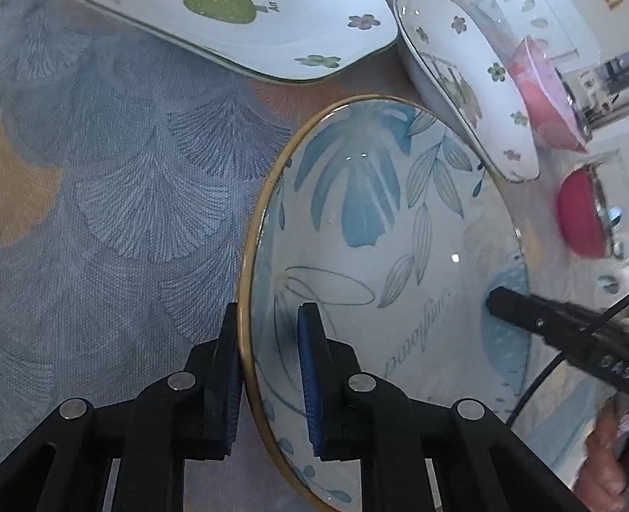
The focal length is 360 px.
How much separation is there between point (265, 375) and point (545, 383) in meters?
0.309

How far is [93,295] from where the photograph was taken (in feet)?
0.321

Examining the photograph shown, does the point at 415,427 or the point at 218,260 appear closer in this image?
the point at 415,427

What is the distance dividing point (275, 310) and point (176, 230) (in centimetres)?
4.5

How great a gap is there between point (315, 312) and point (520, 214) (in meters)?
0.261

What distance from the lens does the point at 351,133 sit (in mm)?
157

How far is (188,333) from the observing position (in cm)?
11.4

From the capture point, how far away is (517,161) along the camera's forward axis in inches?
9.98

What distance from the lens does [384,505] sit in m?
0.050

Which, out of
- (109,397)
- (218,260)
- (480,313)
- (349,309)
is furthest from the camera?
(480,313)

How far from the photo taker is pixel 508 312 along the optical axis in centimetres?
19.8

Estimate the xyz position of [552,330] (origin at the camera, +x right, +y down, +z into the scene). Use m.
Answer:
(0.141, 0.047, 0.173)

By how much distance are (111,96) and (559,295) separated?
431mm

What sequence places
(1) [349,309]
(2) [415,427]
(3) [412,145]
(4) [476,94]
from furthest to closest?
1. (4) [476,94]
2. (3) [412,145]
3. (1) [349,309]
4. (2) [415,427]

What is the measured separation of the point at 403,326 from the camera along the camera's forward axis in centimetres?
16.9

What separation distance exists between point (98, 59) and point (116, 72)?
0.034 feet

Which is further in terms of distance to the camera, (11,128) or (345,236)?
(345,236)

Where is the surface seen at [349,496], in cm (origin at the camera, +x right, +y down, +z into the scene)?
(1.6, 9.4, 11.6)

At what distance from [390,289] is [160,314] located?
0.344 feet

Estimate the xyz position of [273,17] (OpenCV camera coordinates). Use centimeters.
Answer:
(-1.9, -13.0, 16.3)

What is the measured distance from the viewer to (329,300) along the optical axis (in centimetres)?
14.5

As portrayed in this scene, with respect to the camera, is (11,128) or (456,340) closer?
(11,128)

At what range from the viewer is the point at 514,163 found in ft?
0.823
